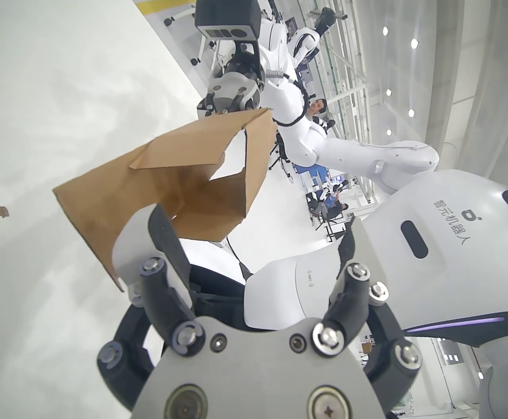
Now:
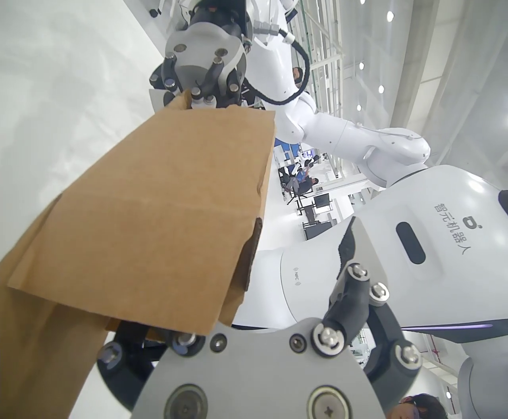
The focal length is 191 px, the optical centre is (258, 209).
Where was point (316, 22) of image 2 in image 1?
[340, 57]
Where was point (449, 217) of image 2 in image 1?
[448, 211]
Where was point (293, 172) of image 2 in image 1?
[322, 197]
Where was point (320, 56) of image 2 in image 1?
[346, 86]
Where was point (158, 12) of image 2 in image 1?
[198, 61]
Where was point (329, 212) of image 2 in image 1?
hidden
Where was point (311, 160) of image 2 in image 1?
[339, 185]
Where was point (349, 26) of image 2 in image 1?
[373, 57]
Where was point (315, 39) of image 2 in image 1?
[340, 72]
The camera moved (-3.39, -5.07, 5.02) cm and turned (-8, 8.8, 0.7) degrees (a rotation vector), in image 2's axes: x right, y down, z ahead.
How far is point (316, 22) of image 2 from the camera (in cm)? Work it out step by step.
In image 1: (340, 57)
Lens distortion: too large to triangulate
Depth by eye ≈ 442.8 cm
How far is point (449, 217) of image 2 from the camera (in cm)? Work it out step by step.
In image 1: (448, 211)
Lens distortion: too large to triangulate
Depth by eye ≈ 25.7 cm
